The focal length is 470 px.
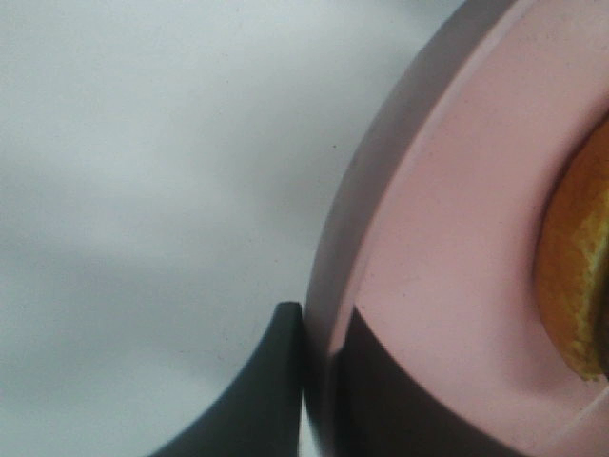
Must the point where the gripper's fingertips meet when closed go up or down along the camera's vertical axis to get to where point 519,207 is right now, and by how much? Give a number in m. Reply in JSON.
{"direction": "up", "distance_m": 0.032}

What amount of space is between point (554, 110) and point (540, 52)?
2.0 cm

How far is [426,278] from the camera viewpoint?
0.129 metres

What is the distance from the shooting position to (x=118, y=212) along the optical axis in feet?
0.659

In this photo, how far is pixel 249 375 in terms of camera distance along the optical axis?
8.2cm

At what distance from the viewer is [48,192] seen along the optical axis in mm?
185

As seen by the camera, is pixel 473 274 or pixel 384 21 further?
pixel 384 21

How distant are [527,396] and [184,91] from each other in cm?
16.9

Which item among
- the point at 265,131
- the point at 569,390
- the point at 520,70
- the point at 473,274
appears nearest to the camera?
the point at 520,70

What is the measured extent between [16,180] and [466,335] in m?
0.166

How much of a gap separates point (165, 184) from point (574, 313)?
16.0cm

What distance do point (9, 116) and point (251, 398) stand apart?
0.149 metres

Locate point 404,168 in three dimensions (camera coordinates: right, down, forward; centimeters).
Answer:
(1.7, -0.7, 8.0)

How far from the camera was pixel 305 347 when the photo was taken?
9.9 cm

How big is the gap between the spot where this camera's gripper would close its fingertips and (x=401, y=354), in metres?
0.030

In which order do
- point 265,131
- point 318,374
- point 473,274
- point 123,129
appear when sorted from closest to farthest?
point 318,374 → point 473,274 → point 123,129 → point 265,131

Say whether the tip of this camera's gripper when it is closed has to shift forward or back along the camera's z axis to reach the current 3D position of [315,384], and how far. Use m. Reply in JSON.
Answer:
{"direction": "back", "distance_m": 0.026}

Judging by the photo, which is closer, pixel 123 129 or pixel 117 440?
pixel 123 129

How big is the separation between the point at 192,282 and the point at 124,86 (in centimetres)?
9.6

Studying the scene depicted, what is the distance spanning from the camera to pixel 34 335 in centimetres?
20.2

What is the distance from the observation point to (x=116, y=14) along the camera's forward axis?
0.175 m

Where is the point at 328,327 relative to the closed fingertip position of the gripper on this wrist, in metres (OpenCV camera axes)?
(0.004, -0.009, -0.030)

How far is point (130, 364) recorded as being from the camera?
0.758 ft

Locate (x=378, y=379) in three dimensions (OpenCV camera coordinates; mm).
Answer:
(13, 29, 83)

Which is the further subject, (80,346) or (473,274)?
(80,346)

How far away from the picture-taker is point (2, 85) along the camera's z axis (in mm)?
166

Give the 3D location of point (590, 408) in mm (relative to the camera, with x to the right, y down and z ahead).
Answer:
(98, 68, 165)
